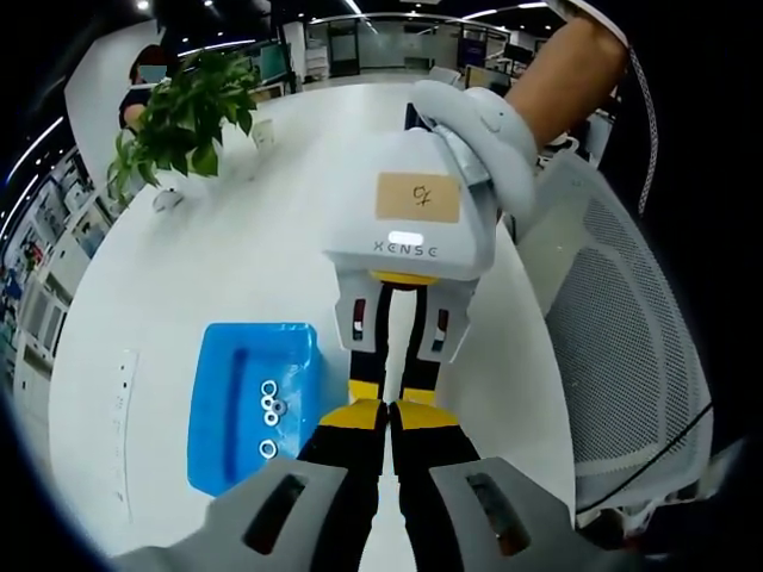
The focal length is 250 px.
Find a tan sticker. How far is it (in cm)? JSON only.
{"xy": [407, 196], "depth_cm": 7.3}
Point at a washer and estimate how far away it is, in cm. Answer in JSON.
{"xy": [268, 449], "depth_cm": 18.4}
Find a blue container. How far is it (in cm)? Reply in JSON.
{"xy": [242, 356], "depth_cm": 24.0}
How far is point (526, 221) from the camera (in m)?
0.34
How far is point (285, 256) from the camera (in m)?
0.33
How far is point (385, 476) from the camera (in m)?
0.18
